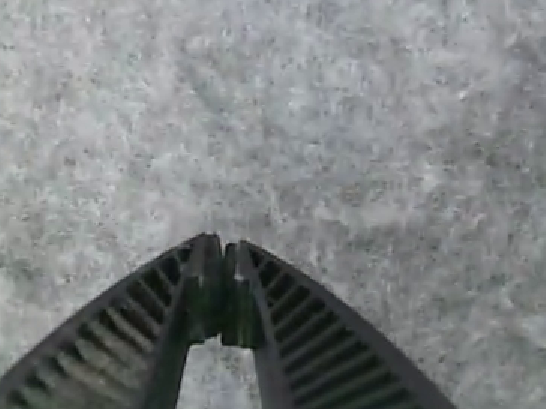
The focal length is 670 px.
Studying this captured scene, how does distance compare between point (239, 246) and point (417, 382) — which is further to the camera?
point (239, 246)

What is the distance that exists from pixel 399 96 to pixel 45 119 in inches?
2.91

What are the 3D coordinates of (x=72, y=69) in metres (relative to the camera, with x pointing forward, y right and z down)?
(0.140, -0.042, -0.028)

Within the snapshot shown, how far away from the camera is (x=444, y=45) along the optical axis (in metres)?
0.142

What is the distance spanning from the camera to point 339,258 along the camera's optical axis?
0.458 feet

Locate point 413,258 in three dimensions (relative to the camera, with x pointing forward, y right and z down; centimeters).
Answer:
(14.0, 2.9, 1.1)

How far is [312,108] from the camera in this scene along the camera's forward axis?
5.54 inches

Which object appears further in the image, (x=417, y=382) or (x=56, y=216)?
(x=56, y=216)

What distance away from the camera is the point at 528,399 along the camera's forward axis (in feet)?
0.457

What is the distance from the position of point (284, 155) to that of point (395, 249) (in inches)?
1.18

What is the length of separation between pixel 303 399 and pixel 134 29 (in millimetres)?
87

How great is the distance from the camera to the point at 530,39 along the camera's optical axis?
0.142m

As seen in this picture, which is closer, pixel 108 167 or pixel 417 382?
pixel 417 382

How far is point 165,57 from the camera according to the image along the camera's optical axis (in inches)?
5.53

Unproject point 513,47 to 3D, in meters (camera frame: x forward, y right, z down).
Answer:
(0.142, 0.051, -0.034)

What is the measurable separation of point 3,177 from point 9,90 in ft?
0.059

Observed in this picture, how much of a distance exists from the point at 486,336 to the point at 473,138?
4.0 centimetres

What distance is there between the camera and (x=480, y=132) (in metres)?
0.141

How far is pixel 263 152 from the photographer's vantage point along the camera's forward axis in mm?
140

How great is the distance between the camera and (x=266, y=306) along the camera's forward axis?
0.358ft

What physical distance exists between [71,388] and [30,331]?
0.054 meters
